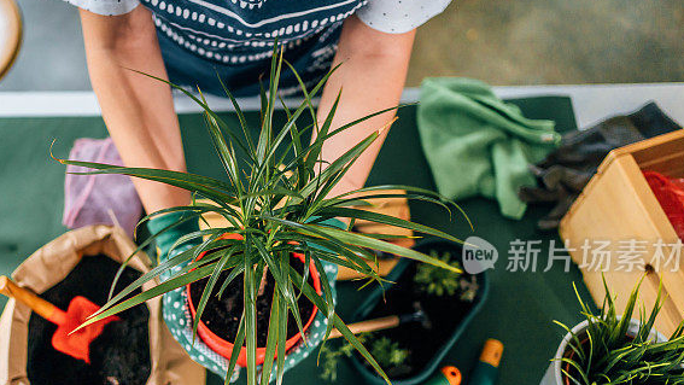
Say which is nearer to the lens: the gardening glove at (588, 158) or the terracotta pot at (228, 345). the terracotta pot
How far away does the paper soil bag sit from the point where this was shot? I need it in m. roughly 0.901 m
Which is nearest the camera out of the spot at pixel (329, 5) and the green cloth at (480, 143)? the spot at pixel (329, 5)
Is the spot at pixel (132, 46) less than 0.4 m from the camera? no
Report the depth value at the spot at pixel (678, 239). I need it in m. roughly 0.863 m
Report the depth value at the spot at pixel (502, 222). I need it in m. roughly 1.039 m
